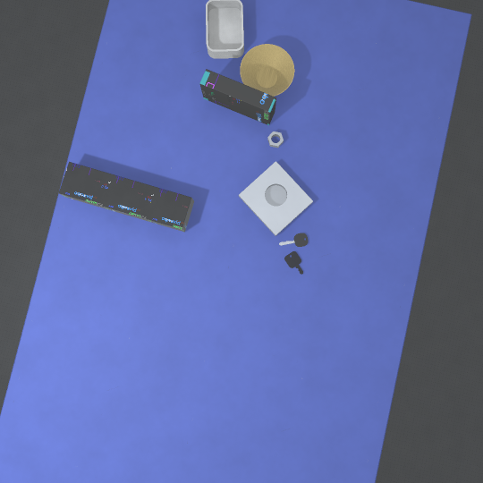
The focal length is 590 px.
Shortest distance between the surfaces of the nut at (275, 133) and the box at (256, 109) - 1.6 cm
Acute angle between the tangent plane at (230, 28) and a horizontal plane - 0°
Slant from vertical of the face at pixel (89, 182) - 90°
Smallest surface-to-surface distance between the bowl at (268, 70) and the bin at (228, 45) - 1.7 cm
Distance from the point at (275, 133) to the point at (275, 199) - 12.2 cm
